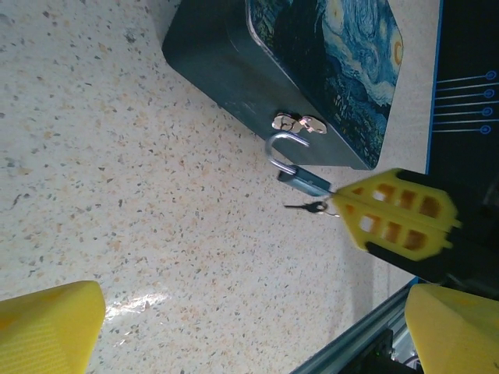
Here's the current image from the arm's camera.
the starry-night painting left or right of hand	Right
in-hand camera vertical offset from the tool axis to the starry-night painting	Up 64 mm
TCP advance needed to reach the starry-night painting	141 mm
